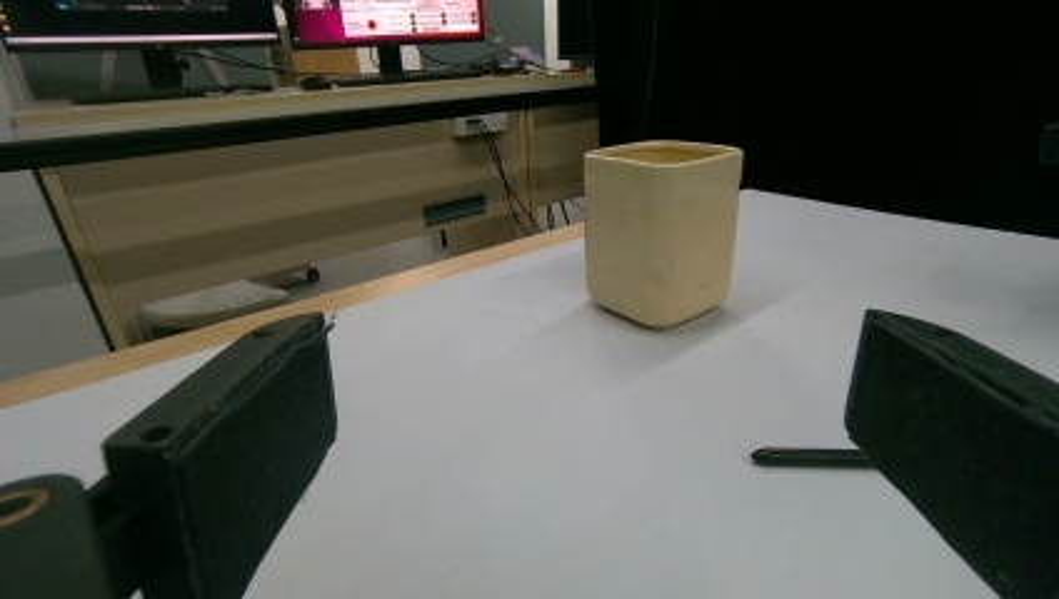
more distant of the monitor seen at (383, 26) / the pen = the monitor
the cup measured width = 97 millimeters
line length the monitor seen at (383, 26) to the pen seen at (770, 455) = 1749 millimeters
